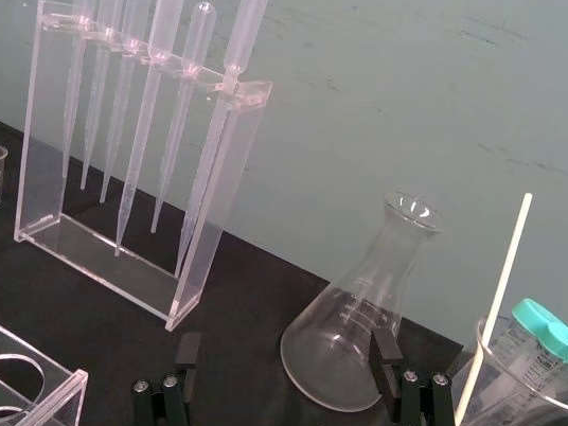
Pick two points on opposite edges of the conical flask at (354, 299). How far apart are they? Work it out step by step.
Actual size ~ 15.3 cm
Edges: (317, 402), (393, 194)
Size in pixels = sqrt((393 - 317)**2 + (402 - 194)**2) = 221 px
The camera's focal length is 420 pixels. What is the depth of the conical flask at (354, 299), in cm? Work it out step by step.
Distance from the camera = focal length * actual size / size in pixels = 420 * 15.3 / 221 = 29.1 cm
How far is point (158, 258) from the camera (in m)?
0.38
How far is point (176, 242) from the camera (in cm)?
41.5
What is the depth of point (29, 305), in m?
0.29
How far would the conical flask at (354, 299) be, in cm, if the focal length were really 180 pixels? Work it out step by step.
Distance from the camera = focal length * actual size / size in pixels = 180 * 15.3 / 221 = 12.5 cm
